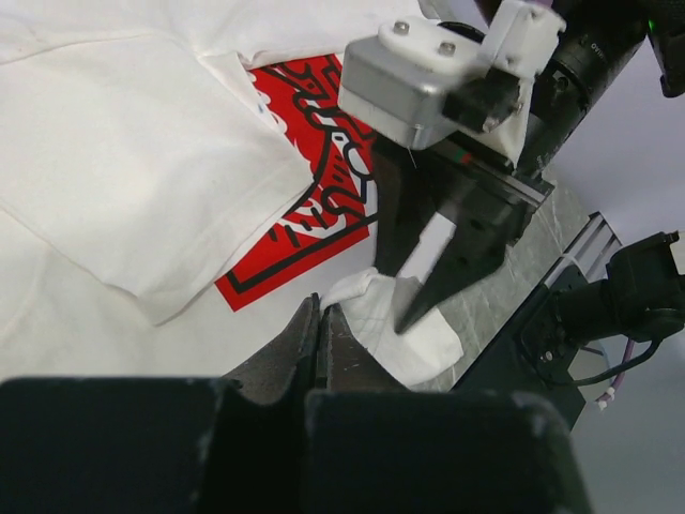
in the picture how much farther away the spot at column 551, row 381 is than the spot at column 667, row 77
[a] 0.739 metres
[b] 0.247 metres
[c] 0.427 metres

b

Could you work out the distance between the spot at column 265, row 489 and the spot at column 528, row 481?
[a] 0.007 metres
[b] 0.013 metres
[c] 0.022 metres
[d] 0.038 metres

d

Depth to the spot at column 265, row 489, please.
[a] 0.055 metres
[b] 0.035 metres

a

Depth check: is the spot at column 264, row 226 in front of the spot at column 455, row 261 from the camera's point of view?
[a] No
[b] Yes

a

